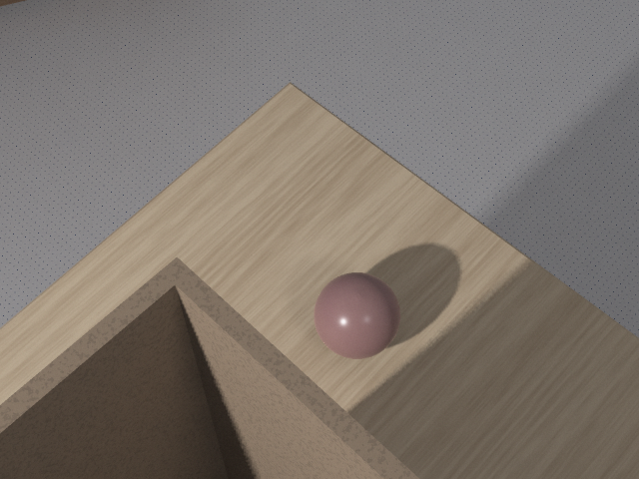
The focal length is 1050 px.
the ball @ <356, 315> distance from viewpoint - 0.463 metres
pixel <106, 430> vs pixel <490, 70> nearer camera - Pixel <106, 430>
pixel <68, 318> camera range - 0.505 metres
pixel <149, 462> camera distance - 0.331 metres
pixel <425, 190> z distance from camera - 0.540 metres
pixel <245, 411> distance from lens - 0.303 metres
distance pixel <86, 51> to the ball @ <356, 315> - 1.285 metres
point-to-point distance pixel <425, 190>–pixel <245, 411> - 0.260 metres
